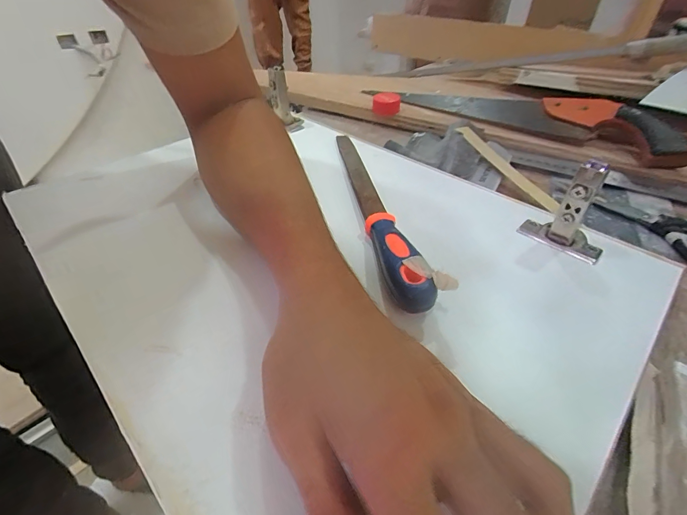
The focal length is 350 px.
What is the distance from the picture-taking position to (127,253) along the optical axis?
0.279m

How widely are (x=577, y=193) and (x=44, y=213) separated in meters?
0.452

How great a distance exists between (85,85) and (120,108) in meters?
0.194

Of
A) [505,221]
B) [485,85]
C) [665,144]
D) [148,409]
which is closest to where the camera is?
[148,409]

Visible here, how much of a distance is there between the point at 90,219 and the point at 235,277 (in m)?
0.169

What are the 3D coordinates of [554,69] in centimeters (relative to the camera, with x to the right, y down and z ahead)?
(30.4, -27.0, 50.7)

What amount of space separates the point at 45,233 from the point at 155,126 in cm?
179.7

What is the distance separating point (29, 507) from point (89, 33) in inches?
80.81

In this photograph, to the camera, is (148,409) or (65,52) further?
(65,52)

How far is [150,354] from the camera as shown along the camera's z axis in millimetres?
211

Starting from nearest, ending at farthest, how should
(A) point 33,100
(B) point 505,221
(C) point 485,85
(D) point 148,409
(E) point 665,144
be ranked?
(D) point 148,409
(B) point 505,221
(E) point 665,144
(C) point 485,85
(A) point 33,100

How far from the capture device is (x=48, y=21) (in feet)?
5.415

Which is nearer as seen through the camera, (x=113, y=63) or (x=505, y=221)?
(x=505, y=221)

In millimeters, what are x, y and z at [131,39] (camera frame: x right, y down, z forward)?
(-1078, -1111, 1796)

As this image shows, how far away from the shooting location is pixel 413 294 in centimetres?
21.8

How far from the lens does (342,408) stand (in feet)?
0.458

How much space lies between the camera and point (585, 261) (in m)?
0.269

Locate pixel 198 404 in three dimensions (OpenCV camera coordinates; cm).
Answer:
(-7.8, 7.9, 19.0)

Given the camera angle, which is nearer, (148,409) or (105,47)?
(148,409)

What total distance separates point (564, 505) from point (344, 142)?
39.1 cm

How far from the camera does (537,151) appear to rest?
17.23 inches

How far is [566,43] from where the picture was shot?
0.707 metres

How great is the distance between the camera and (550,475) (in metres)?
0.126
